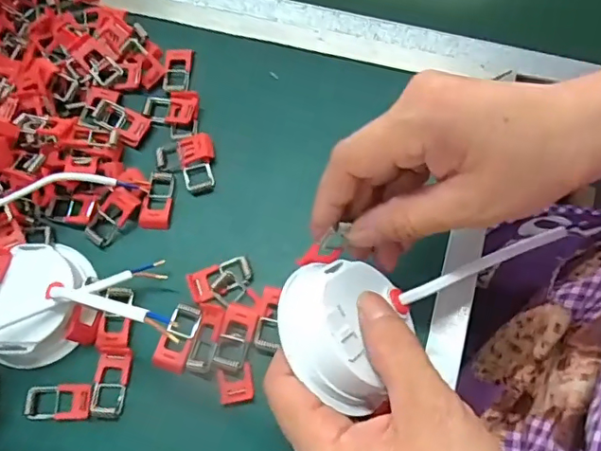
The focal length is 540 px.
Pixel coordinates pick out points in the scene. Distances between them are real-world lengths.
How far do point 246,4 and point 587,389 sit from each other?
335 millimetres

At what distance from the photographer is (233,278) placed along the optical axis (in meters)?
0.318

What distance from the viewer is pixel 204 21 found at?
390 millimetres

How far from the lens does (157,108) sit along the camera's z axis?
0.367 metres

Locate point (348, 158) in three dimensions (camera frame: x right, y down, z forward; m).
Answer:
(0.020, -0.028, 0.230)

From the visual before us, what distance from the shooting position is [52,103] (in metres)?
0.353

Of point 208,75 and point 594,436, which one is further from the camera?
point 208,75

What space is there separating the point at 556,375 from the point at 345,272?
0.498 feet

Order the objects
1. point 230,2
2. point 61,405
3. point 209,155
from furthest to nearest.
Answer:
point 230,2 > point 209,155 > point 61,405

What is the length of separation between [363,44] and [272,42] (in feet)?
0.210

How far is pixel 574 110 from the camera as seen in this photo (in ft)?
0.701

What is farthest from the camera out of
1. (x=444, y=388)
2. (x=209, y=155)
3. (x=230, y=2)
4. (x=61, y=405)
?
(x=230, y=2)

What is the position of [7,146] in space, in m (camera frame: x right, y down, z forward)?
(-0.177, -0.048, 0.327)

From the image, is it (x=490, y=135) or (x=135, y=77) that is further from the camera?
(x=135, y=77)

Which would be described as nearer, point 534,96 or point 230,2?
point 534,96

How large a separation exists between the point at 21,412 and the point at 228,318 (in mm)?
123

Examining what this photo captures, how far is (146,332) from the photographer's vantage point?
311mm

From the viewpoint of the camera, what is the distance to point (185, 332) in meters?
0.309

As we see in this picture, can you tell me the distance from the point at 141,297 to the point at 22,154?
0.117 metres

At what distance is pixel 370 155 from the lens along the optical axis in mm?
225

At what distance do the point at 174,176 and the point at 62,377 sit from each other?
13.4 cm

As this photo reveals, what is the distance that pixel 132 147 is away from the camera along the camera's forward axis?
35.4 centimetres

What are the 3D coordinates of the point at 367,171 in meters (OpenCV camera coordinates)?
(0.029, -0.023, 0.230)
